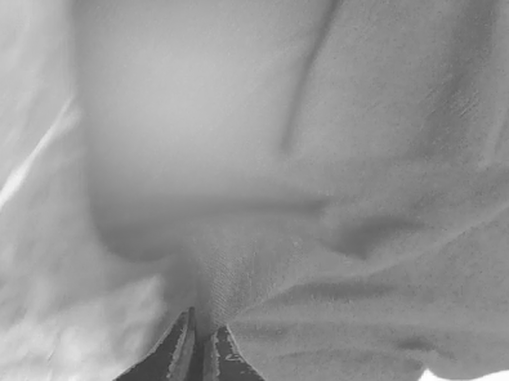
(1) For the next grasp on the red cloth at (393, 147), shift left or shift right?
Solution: Right.
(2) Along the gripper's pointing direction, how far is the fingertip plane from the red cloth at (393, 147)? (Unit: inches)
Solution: 3 inches.
